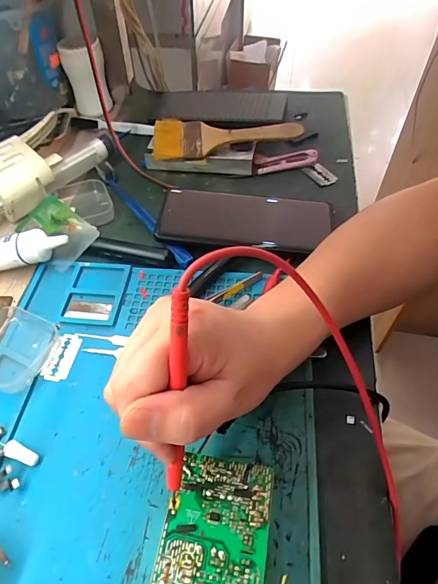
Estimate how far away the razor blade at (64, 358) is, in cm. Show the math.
Opposite edges: (71, 334), (50, 381)
True size across the line of sight ≈ 4.1 cm
Size in pixels = √((71 - 50)² + (381 - 334)²) = 51 px
Focal length ≈ 390 px
Depth = focal length × true size / size in pixels = 390 × 4.1 / 51 = 31.4 cm
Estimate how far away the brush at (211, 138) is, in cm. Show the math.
Opposite edges: (152, 136), (304, 135)
True size across the line of sight ≈ 16.9 cm
Size in pixels = √((304 - 152)² + (136 - 135)²) = 152 px
Depth = focal length × true size / size in pixels = 390 × 16.9 / 152 = 43.4 cm
